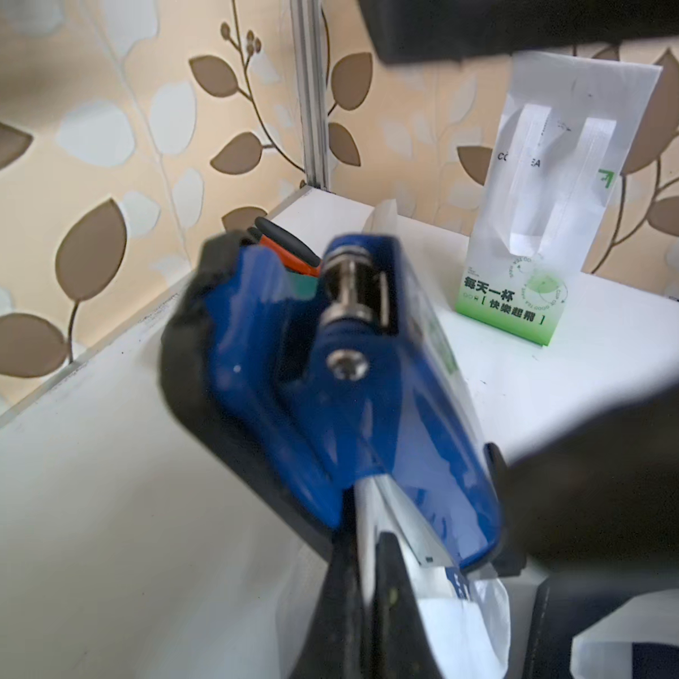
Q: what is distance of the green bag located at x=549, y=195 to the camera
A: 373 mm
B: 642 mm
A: A: 373 mm
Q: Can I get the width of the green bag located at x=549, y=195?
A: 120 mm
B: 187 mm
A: A: 120 mm
